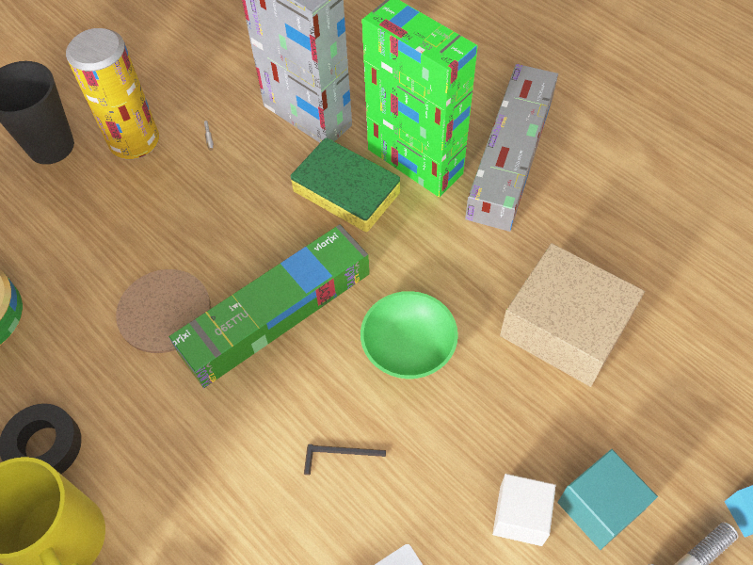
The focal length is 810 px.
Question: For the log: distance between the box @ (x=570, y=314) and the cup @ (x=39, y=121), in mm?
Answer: approx. 529 mm

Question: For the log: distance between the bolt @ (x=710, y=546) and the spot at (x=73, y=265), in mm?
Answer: approx. 604 mm

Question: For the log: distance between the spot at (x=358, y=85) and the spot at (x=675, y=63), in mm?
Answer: approx. 349 mm

